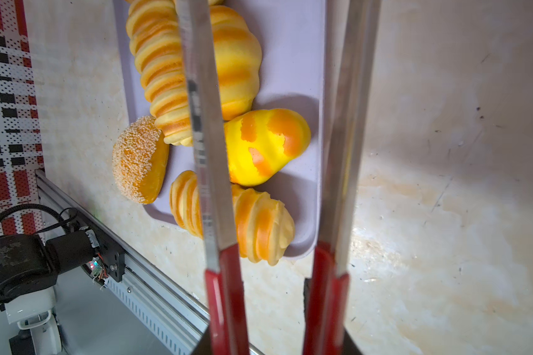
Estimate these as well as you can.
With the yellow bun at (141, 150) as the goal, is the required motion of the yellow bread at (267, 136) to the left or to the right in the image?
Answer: left
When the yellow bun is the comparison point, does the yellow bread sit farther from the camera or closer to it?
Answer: closer
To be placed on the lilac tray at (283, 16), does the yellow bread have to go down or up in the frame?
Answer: up
